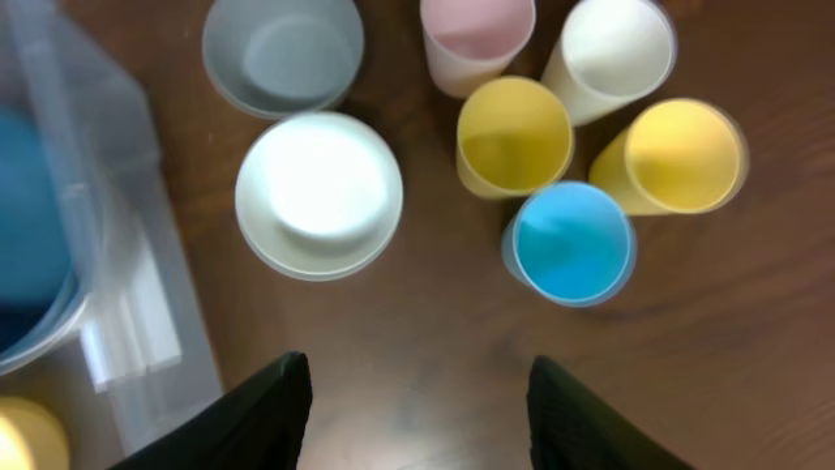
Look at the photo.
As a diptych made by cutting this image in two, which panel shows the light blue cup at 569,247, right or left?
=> right
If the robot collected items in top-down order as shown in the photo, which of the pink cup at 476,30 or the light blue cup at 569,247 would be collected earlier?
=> the pink cup
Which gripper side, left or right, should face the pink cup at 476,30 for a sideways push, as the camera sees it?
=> right
